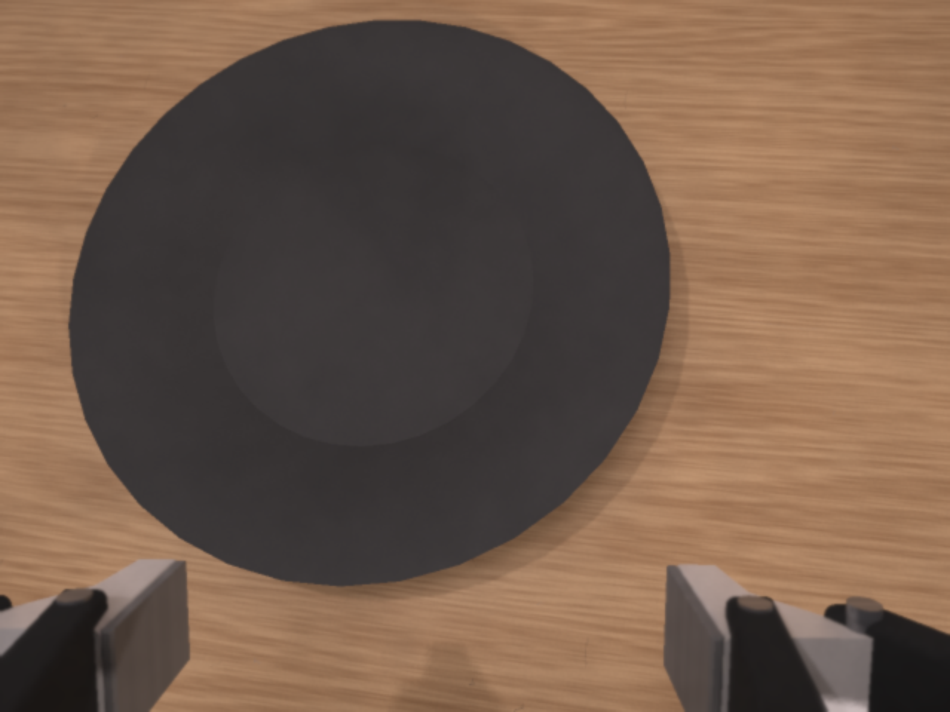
**Say how far the tool tip is from the plate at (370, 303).**
It's 12.2 centimeters.

**Relative to the gripper's current aim, how far over and up or down is the spot at (152, 470)?**
Adjust 8.4 centimeters to the left and 0.2 centimeters up.

**Horizontal and vertical move so the jaws point at the spot at (33, 362)?**
13.8 centimeters to the left and 2.9 centimeters up to line up with the spot at (33, 362).

**If you want to line up with the spot at (70, 184), is it a left or a right move?**
That's left.

**image from the wrist: is it up or down to get on the spot at (70, 184)**
In the picture, up.

